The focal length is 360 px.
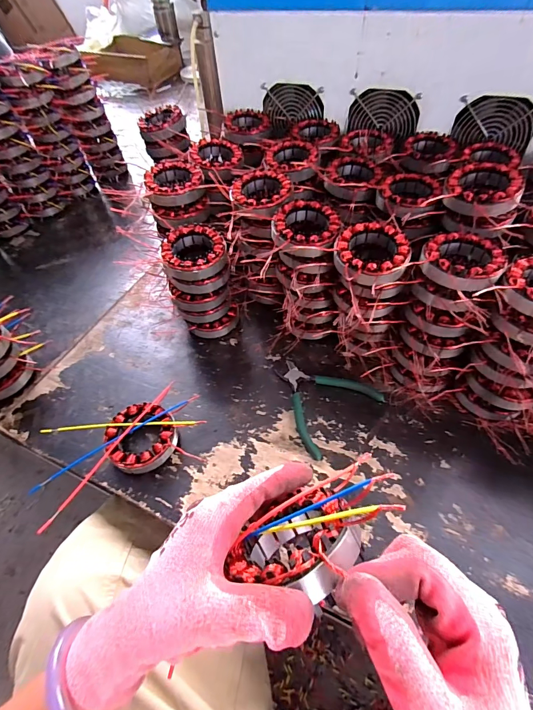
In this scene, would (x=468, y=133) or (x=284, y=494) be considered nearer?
(x=284, y=494)

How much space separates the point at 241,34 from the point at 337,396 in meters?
0.605

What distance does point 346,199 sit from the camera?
0.519m

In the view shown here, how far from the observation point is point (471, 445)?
0.454 meters

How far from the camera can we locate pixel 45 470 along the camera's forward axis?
1.033 metres

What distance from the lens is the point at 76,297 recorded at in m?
0.653

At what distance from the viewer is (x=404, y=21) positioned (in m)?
0.489

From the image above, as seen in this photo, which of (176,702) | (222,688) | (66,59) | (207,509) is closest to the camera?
(207,509)

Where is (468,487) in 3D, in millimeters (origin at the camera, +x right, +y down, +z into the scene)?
(239, 157, 422)

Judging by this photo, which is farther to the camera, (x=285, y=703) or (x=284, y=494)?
(x=285, y=703)

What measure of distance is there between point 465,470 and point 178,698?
0.393 m

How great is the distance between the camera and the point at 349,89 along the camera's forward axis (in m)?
0.574

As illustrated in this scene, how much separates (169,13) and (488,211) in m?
1.472

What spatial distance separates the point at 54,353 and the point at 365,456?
489mm

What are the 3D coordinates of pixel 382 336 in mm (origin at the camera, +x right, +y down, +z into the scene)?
(165, -27, 505)

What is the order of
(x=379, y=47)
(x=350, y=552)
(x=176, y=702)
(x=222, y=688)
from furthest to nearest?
(x=379, y=47), (x=222, y=688), (x=176, y=702), (x=350, y=552)

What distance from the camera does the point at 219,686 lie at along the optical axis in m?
0.414

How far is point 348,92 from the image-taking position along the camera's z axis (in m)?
0.577

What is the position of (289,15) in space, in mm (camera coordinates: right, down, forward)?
(35, -520, 537)

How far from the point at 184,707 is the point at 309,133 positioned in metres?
0.804

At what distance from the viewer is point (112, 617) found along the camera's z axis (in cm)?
21.7

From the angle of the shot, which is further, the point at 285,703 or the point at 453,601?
the point at 285,703

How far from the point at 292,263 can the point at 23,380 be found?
42.3 cm
